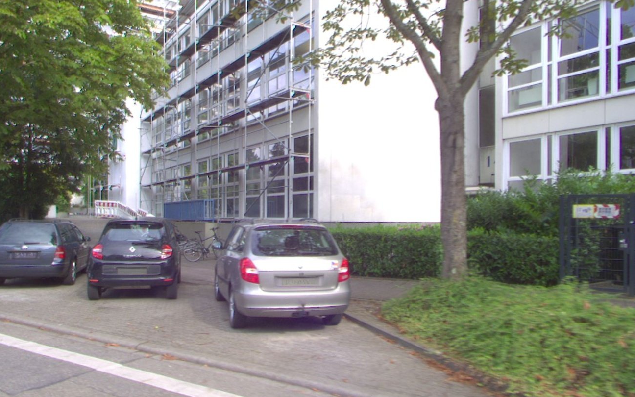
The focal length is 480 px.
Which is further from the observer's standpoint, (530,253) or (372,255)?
(372,255)

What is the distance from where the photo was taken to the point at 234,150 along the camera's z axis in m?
20.8

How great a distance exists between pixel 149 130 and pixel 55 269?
22.1 metres

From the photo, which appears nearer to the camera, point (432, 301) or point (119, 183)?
point (432, 301)

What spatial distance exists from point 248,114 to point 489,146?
1106cm

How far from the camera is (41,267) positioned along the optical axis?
9.57 metres

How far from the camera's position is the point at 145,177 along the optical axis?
3021 cm

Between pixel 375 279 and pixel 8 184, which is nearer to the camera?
pixel 375 279

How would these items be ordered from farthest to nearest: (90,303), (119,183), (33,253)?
1. (119,183)
2. (33,253)
3. (90,303)

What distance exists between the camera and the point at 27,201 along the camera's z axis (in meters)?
19.6

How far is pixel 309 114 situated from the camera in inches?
632

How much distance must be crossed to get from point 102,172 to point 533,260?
13.4 meters

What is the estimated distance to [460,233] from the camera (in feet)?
23.2

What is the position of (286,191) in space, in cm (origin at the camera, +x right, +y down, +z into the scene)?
(-115, -22, 1724)

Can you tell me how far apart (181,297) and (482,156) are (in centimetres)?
1443

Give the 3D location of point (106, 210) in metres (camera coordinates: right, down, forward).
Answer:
(-13.10, 0.70, 28.94)

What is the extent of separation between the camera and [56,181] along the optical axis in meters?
19.9

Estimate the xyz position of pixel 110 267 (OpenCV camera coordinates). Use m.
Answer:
(-3.78, 1.21, 8.48)

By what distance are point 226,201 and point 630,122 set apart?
14.9 meters

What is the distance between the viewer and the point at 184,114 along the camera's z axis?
26199 millimetres

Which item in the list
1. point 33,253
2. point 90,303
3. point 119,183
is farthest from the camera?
point 119,183

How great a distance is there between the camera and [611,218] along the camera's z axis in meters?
9.78

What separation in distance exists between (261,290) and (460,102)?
3.82m
